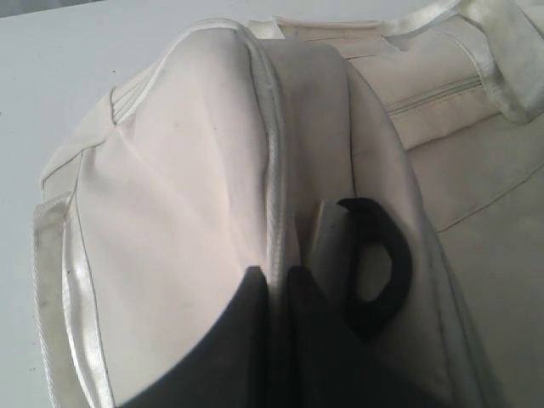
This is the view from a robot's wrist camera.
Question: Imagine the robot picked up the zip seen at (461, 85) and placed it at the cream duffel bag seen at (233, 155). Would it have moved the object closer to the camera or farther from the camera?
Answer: closer

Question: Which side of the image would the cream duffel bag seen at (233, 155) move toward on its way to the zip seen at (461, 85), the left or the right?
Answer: right

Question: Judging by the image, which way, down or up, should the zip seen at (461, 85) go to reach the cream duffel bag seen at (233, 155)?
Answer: down

